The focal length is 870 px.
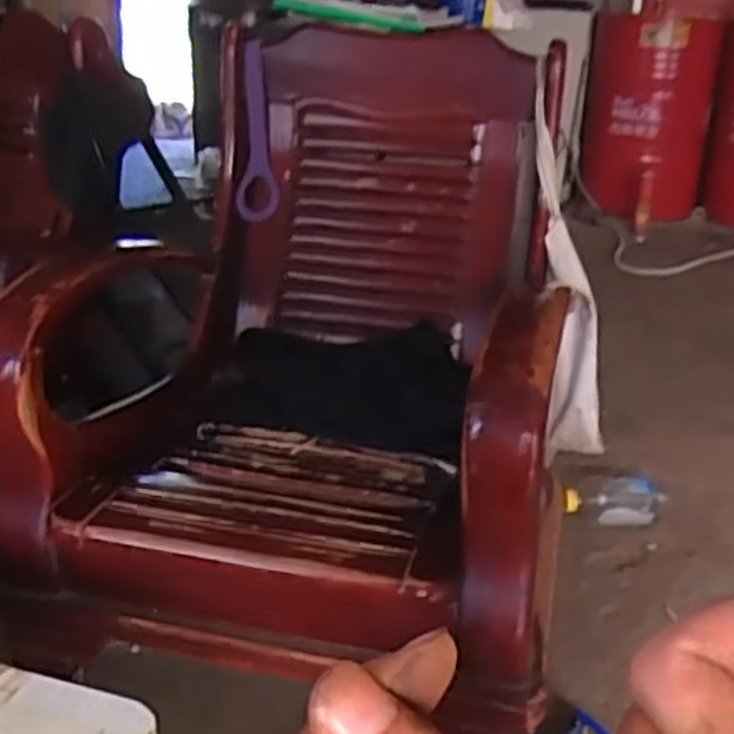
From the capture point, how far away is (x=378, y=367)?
1.441 m

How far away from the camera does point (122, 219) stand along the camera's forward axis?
86.04 inches

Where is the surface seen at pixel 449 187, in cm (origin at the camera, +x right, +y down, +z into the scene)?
(14.4, -31.3, 149.7)

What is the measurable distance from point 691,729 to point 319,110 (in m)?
1.495

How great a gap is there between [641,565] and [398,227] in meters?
0.735

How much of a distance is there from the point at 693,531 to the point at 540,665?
26.87 inches

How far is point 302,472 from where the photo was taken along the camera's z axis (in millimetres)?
1272

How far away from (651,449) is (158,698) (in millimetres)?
1215

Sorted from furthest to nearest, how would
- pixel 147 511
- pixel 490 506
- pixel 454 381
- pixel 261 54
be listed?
pixel 261 54, pixel 454 381, pixel 147 511, pixel 490 506

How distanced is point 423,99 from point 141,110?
752 mm

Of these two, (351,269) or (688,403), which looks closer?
(351,269)

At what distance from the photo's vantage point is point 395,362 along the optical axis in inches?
56.71

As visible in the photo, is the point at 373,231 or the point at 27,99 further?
the point at 27,99

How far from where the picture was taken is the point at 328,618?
1044 millimetres

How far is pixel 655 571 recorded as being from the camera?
4.984 ft

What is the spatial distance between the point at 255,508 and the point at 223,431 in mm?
263

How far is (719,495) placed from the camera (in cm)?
173.1

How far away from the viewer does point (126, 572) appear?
1.098 meters

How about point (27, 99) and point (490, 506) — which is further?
point (27, 99)

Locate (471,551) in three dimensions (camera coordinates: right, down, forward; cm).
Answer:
(11.7, 20.6, 97.3)

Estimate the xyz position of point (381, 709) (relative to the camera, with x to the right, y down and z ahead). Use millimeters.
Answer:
(3, 62, 159)

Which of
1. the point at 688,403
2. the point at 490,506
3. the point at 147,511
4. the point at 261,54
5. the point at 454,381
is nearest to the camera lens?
the point at 490,506

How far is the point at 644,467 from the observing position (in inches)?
72.85
